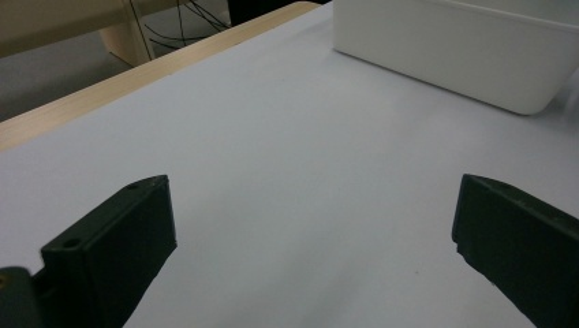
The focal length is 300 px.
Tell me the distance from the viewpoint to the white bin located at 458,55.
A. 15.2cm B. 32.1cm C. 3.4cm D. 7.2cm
B
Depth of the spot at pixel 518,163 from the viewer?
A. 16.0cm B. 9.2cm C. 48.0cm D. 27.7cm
D
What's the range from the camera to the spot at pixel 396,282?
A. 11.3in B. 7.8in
B
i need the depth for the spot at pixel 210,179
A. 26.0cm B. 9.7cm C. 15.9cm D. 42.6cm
A
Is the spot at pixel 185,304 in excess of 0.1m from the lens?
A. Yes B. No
A
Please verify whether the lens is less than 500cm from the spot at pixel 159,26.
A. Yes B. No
A
